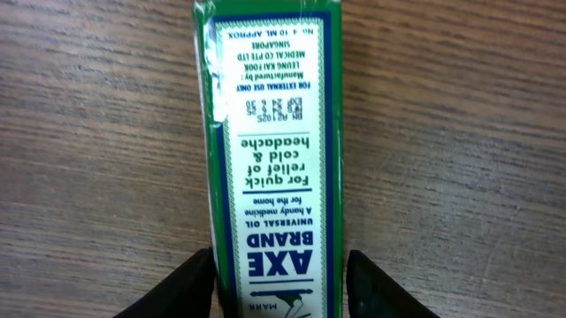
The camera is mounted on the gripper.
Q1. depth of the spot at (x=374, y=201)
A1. approx. 97 millimeters

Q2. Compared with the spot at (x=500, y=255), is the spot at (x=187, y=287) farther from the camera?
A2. no

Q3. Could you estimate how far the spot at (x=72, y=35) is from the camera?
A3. approx. 86 millimeters

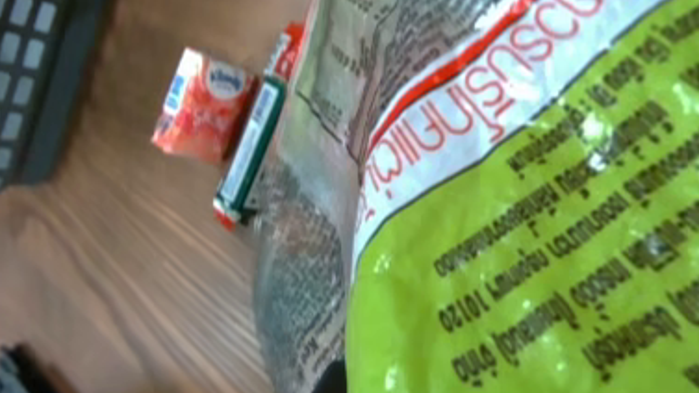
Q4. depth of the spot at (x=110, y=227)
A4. approx. 560 millimeters

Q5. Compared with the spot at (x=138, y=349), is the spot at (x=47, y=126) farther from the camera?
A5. yes

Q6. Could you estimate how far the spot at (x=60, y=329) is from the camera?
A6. approx. 598 millimeters

